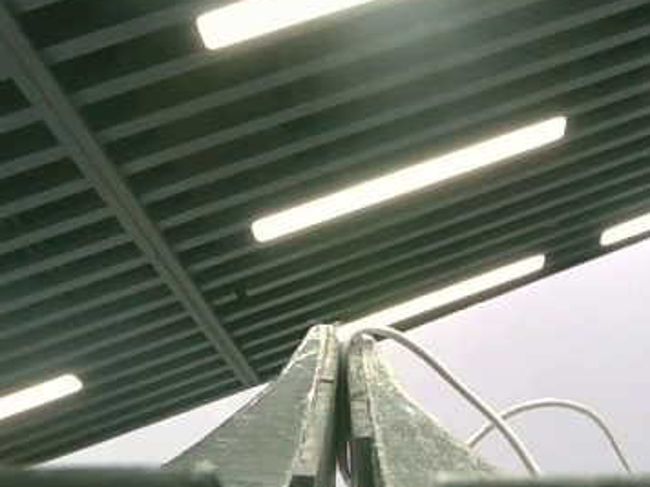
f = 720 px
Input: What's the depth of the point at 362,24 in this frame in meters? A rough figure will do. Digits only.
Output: 1.9
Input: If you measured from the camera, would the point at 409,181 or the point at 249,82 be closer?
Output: point at 249,82
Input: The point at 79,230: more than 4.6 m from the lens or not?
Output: no
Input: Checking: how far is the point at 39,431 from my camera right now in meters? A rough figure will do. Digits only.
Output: 3.0
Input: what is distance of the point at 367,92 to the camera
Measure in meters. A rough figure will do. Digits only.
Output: 2.0
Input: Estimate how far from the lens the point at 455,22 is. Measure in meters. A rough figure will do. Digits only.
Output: 1.9
